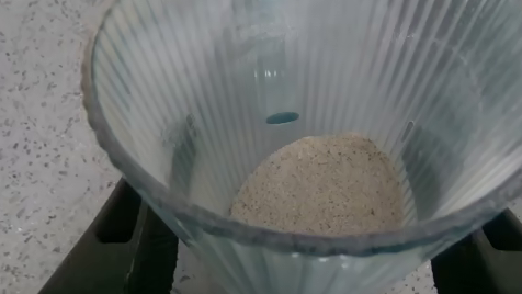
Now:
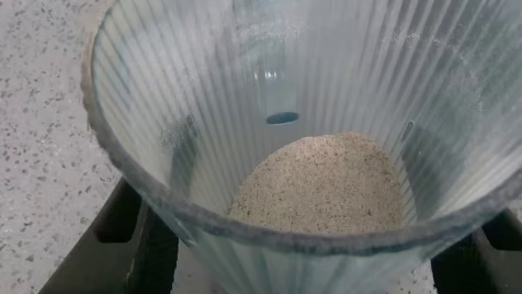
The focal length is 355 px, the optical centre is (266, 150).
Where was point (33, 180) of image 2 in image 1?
[55, 174]
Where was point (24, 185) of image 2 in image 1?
[47, 179]
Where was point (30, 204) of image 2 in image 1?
[53, 197]
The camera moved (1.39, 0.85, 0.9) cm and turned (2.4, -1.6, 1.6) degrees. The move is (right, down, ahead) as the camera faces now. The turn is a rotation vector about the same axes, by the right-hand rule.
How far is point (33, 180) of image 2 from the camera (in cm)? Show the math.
In image 1: (55, 174)
Lens distortion: small
With the camera's turn undone = (55, 174) rotated by (-2.4, 1.6, -1.6) degrees = (68, 194)
Disparity in x = 68 − 33 = 35 px
Pixels from centre = 68 − 266 = -198 px
Depth = (focal length × move right − pixels from centre × move ahead) / disparity = (355 × 1.39 − (-198) × 0.9) / 35 = (493.45 − (-178.2)) / 35 = 671.65 / 35 = 19.2 cm
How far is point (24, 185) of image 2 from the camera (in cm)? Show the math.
In image 1: (47, 179)
Lens distortion: small
With the camera's turn undone = (47, 179) rotated by (-2.4, 1.6, -1.6) degrees = (61, 199)
Disparity in x = 61 − 24 = 37 px
Pixels from centre = 61 − 266 = -205 px
Depth = (focal length × move right − pixels from centre × move ahead) / disparity = (355 × 1.39 − (-205) × 0.9) / 37 = (493.45 − (-184.5)) / 37 = 677.95 / 37 = 18.3 cm
